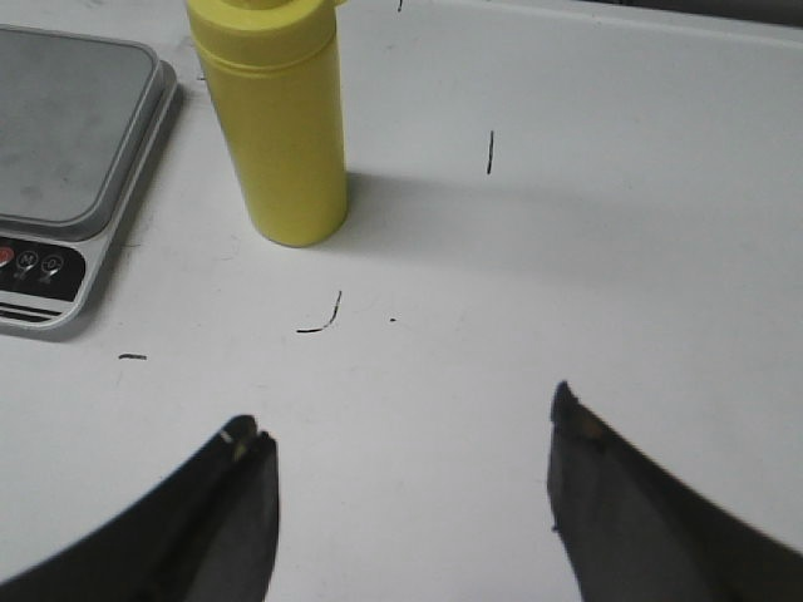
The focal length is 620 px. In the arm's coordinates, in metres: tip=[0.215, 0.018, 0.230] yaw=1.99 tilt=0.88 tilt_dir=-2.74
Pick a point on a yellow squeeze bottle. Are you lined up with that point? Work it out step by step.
Yellow squeeze bottle: at (266, 50)
Going straight down, the gripper lands at: (404, 572)
Error right in the picture ≈ -0.055 m
Error up in the picture ≈ 0.179 m
Picture right, in the arm's axes = (cos(yaw), sin(yaw)) = (cos(1.99), sin(1.99)) = (-0.407, 0.913)
Picture up, in the arm's axes = (-sin(yaw), cos(yaw)) = (-0.913, -0.407)
Move = error right × picture right + error up × picture up = -0.055 × (-0.407, 0.913) + 0.179 × (-0.913, -0.407) = (-0.141, -0.123) m
Goal = tip + move = (0.215, 0.018) + (-0.141, -0.123) = (0.074, -0.105) m
Length of the move = √((-0.141)² + (-0.123)²) = 0.187 m
Lined up (within 0.02 m)? 0.187 ≥ 0.02, so no
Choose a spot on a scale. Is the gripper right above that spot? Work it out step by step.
Scale: at (84, 100)
Going straight down, the gripper lands at: (404, 572)
Error right in the picture ≈ -0.194 m
Error up in the picture ≈ 0.264 m
Picture right, in the arm's axes = (cos(yaw), sin(yaw)) = (cos(1.99), sin(1.99)) = (-0.407, 0.913)
Picture up, in the arm's axes = (-sin(yaw), cos(yaw)) = (-0.913, -0.407)
Move = error right × picture right + error up × picture up = -0.194 × (-0.407, 0.913) + 0.264 × (-0.913, -0.407) = (-0.162, -0.285) m
Goal = tip + move = (0.215, 0.018) + (-0.162, -0.285) = (0.053, -0.267) m
Length of the move = √((-0.162)² + (-0.285)²) = 0.328 m
Lined up (within 0.02 m)? 0.328 ≥ 0.02, so no
